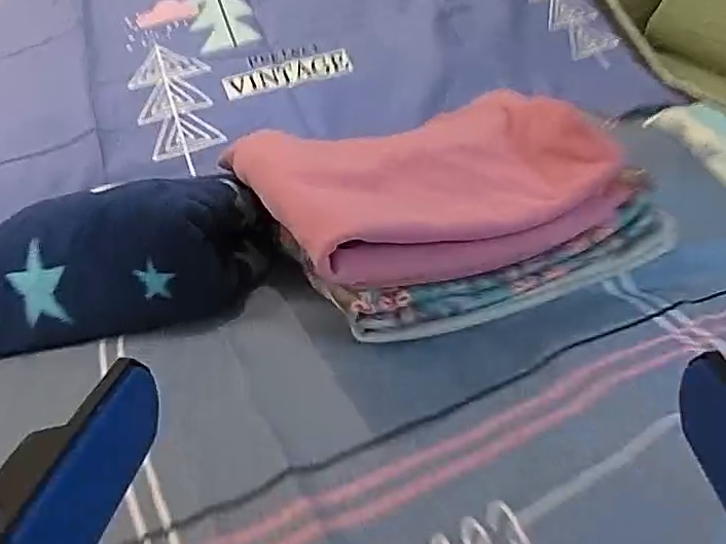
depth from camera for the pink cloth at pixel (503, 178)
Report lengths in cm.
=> 36.1cm
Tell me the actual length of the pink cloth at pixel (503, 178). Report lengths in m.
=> 0.208m
